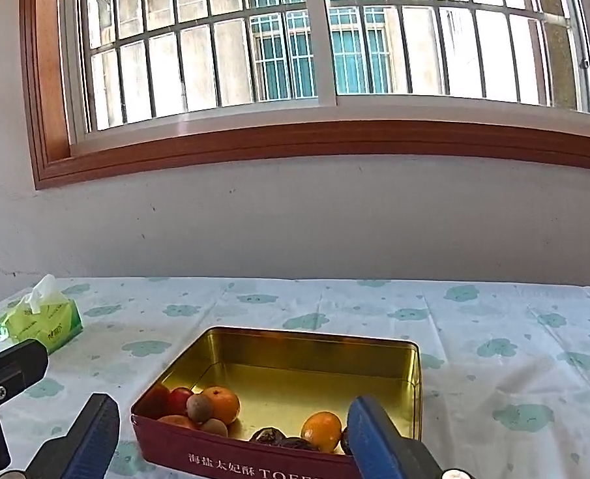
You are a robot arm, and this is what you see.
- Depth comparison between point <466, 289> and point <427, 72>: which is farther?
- Of point <466, 289> and point <427, 72>, the one sitting further away is point <427, 72>.
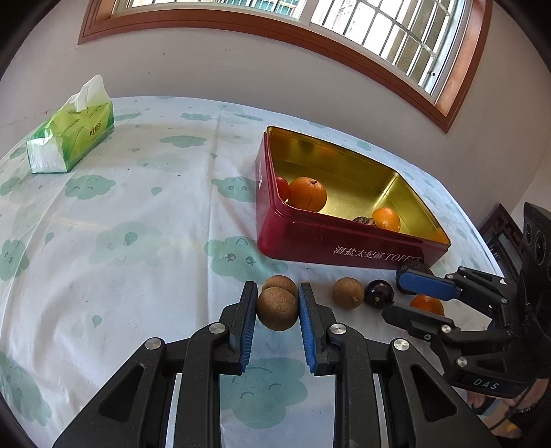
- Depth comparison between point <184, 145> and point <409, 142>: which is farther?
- Of point <184, 145> and point <409, 142>, the one sitting further away is point <409, 142>.
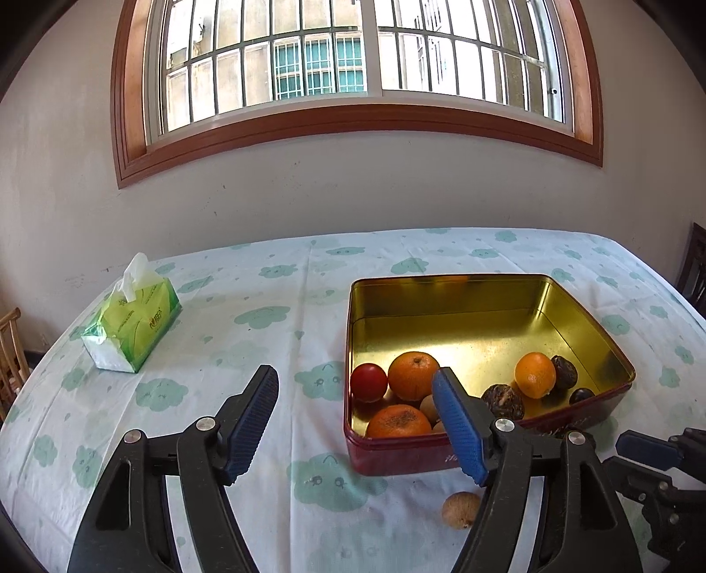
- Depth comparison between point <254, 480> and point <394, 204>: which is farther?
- Of point <254, 480> and point <394, 204>, the one sitting further away is point <394, 204>.
